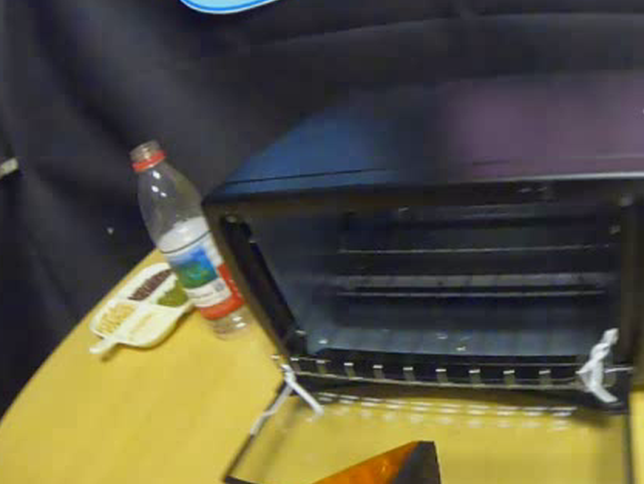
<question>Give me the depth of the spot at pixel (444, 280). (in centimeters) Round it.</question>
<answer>approximately 41 cm</answer>
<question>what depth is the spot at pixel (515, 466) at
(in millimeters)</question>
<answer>approximately 280 mm</answer>
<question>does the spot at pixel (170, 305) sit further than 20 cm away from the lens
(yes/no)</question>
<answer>yes</answer>
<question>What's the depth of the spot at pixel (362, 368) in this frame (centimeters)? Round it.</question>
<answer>approximately 35 cm</answer>
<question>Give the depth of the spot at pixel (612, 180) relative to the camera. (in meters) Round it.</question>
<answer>approximately 0.20 m</answer>
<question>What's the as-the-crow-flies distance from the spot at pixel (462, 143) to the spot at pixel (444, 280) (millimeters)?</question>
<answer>approximately 159 mm</answer>
